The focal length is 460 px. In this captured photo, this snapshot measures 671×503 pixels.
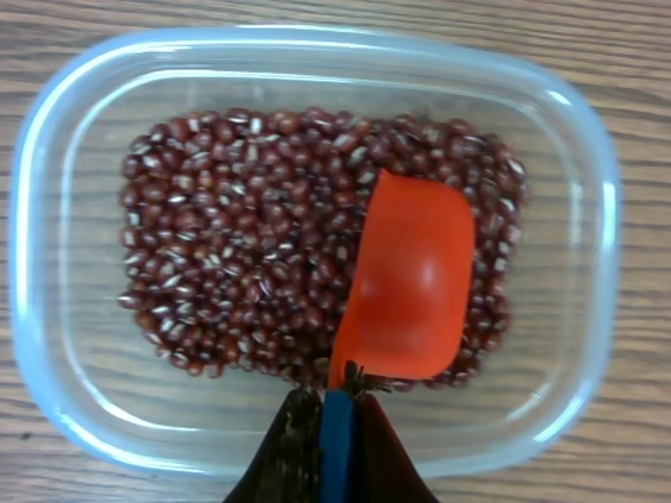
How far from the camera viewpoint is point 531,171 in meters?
0.193

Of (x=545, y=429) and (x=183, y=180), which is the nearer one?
(x=183, y=180)

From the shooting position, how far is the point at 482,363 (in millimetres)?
199

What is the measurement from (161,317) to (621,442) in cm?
21.0

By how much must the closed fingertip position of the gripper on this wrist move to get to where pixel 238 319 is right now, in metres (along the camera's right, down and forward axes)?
(-0.037, -0.010, 0.072)

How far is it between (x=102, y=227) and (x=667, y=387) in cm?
25.9

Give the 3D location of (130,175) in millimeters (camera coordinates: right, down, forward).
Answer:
(-74, -28, 165)

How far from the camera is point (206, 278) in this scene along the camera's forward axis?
16.6cm

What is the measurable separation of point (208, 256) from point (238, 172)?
0.032 metres

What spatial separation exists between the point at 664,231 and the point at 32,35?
27.8cm

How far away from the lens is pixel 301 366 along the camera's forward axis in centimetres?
17.0

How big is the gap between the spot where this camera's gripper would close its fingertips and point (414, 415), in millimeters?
114

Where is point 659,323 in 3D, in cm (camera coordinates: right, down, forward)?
(14.9, 3.3, 20.3)

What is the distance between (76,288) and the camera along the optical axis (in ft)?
0.605

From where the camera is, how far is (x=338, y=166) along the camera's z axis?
163 millimetres

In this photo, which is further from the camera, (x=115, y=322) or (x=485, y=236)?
(x=115, y=322)

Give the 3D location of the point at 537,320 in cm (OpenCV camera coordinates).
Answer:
(9.0, 3.1, 19.9)

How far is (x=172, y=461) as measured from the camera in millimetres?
192

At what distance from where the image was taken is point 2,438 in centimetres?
18.7

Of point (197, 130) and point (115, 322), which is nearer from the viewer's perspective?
point (197, 130)

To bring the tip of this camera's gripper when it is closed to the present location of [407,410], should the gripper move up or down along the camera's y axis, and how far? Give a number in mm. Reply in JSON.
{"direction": "down", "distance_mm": 35}

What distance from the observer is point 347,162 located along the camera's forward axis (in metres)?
0.166

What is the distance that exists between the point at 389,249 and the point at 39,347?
0.147 metres

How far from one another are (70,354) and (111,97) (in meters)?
0.104

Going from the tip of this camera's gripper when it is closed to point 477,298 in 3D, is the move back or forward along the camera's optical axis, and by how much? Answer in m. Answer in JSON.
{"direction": "forward", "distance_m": 0.072}
